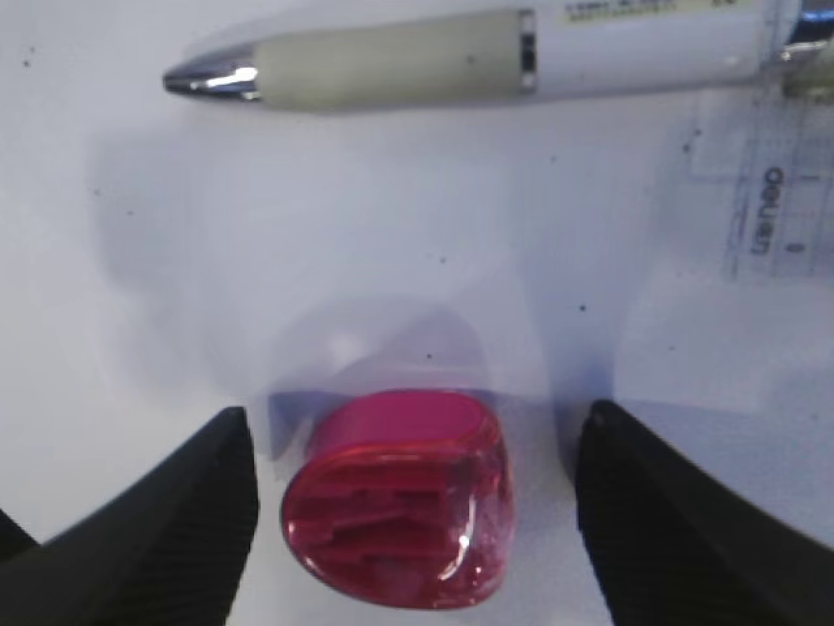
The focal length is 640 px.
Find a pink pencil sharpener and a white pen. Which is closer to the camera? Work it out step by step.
Pink pencil sharpener: pixel (399, 504), depth: about 11.0 cm
White pen: pixel (495, 59), depth: about 8.9 cm
Depths: 8.9 < 11.0
Answer: white pen
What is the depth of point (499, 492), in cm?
11.0
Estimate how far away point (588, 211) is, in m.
0.10
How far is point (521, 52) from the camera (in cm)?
8.9
